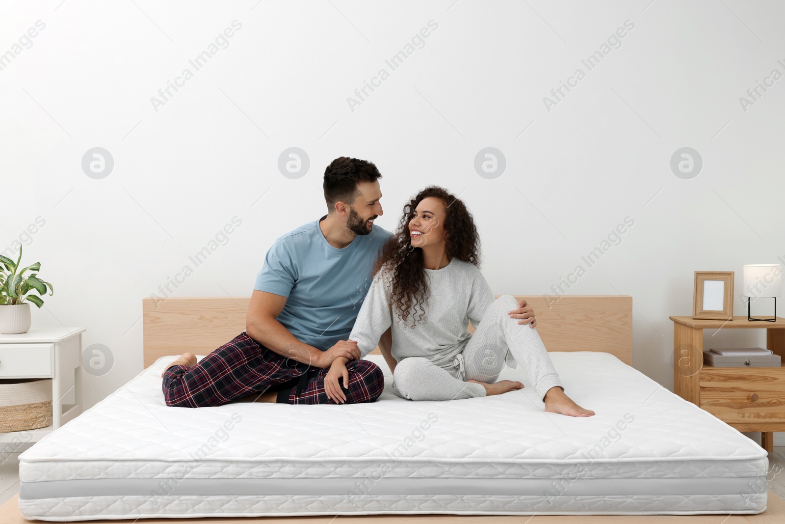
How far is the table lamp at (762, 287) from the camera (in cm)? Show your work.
Edge pixels: (762, 264), (762, 320)
True span ≈ 23.0 cm
Span in the image = 320 - 264 = 56 px
Focal length ≈ 600 px
Distance from the camera = focal length × true span / span in the image = 600 × 23.0 / 56 = 246.4 cm
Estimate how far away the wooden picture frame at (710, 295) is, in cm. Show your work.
Edge pixels: (713, 271), (713, 319)
True span ≈ 20.0 cm
Span in the image = 319 - 271 = 48 px
Distance from the camera = focal length × true span / span in the image = 600 × 20.0 / 48 = 250.0 cm
